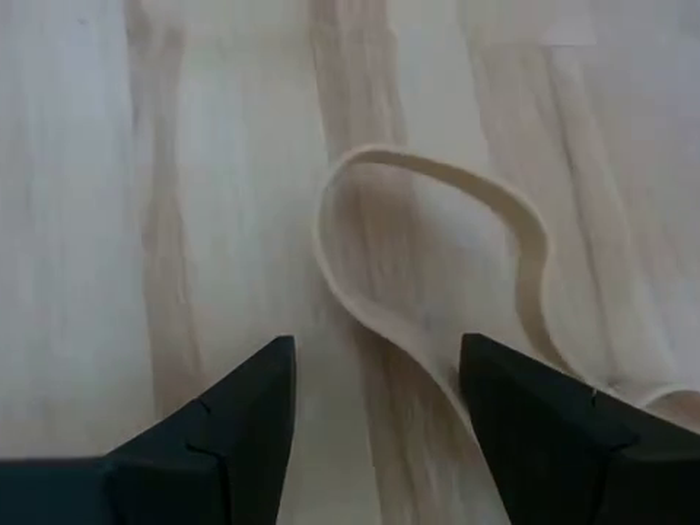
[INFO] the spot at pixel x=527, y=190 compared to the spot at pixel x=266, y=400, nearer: The spot at pixel x=266, y=400.
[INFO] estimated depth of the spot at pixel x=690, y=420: 5.1 inches.
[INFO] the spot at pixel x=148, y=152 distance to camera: 4.3 inches.
